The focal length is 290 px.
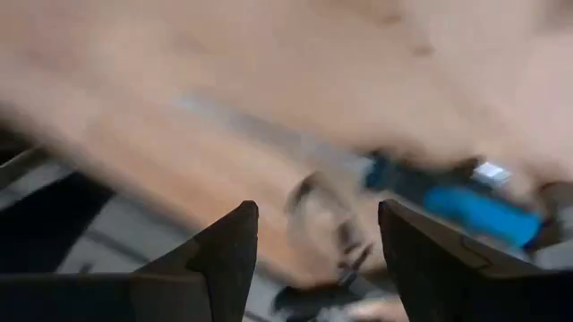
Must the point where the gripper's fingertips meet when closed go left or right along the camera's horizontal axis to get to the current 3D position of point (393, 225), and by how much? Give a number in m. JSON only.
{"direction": "right", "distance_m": 0.021}

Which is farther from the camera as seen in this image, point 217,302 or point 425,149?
point 425,149

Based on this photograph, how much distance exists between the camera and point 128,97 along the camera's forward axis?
0.206m

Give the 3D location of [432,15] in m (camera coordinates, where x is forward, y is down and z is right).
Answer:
(0.156, -0.079, 0.077)

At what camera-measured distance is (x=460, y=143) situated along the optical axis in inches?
7.61

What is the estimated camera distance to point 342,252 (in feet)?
0.862

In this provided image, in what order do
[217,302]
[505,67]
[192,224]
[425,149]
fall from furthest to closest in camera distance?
[192,224], [425,149], [505,67], [217,302]

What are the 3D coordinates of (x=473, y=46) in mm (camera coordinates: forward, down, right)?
(161, -65, 102)

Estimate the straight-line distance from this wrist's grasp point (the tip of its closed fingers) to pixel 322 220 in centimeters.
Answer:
14.0

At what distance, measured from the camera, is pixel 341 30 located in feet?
0.543

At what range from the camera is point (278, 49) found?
0.575ft

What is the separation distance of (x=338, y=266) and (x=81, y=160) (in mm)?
248

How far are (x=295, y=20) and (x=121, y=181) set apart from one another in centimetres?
20.0

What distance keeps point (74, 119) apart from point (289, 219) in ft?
0.617

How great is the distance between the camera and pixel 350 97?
0.610 feet

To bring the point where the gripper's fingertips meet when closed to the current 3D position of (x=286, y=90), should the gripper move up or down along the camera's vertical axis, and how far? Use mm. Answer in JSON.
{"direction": "up", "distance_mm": 65}

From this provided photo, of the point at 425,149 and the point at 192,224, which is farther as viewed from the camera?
the point at 192,224

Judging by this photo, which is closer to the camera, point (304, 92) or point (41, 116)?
point (304, 92)

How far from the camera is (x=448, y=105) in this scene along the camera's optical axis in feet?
0.593

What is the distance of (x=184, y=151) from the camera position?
22.6 cm

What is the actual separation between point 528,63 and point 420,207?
0.346 feet

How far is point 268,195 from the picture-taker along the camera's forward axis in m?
0.238

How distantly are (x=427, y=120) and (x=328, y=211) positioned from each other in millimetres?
103

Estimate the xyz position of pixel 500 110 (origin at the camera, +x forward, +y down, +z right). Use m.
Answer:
(0.178, -0.032, 0.129)

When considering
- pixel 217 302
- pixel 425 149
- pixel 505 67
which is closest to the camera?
pixel 217 302

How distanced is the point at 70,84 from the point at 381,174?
0.231 meters

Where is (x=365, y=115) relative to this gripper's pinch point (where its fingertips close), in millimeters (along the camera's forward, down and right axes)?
(82, -49, 39)
